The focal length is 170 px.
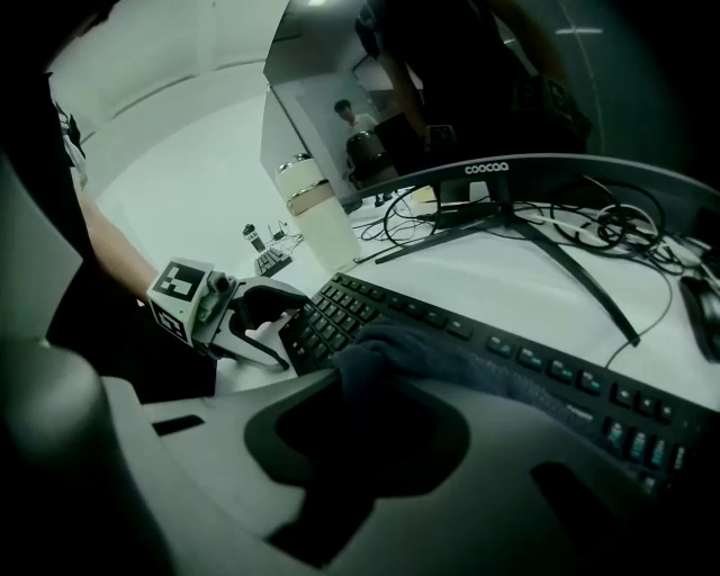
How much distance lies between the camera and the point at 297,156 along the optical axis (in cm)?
21.9

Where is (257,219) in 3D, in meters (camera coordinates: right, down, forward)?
(-1.133, -0.721, 1.632)

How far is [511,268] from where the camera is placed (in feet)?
0.50

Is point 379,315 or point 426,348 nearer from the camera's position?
point 426,348

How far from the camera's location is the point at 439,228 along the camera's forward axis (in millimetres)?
291

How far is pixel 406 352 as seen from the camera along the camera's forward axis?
103 millimetres

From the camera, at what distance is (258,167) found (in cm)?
142.5

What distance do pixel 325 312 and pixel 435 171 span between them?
213mm

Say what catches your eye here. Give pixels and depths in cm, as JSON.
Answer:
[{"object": "dark blue-grey cloth", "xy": [449, 367], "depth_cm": 9.6}, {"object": "curved monitor", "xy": [495, 168], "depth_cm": 11.6}]

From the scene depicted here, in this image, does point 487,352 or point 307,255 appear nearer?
point 487,352

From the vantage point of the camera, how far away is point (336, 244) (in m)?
0.28

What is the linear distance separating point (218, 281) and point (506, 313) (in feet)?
1.06

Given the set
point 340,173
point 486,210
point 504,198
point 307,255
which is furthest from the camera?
point 307,255

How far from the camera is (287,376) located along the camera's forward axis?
0.563 ft

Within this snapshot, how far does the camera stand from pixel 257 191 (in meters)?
1.51

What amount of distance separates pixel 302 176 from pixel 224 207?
6.208 ft

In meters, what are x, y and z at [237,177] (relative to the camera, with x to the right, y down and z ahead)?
(-1.273, -1.130, 1.362)

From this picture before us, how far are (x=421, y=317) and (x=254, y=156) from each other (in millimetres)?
2202
